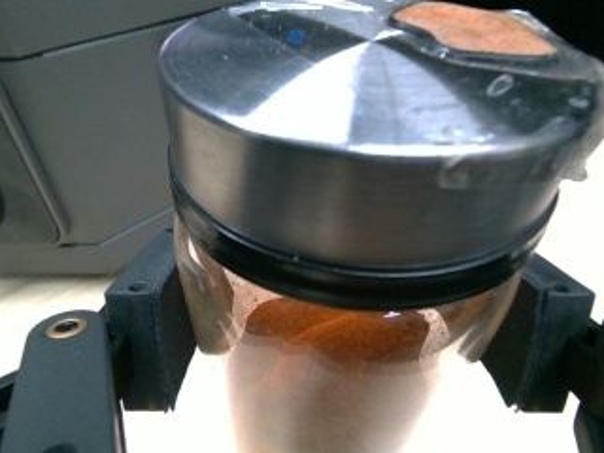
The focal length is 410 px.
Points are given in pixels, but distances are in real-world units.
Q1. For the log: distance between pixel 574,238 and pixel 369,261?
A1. about 247 mm

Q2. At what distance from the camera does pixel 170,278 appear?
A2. about 76 mm

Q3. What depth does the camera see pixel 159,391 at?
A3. about 73 mm

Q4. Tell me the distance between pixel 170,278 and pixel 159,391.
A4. about 20 mm

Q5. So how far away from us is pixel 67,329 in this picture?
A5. about 67 mm

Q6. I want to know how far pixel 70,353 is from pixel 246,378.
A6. about 28 mm

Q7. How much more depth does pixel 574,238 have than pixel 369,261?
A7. about 194 mm

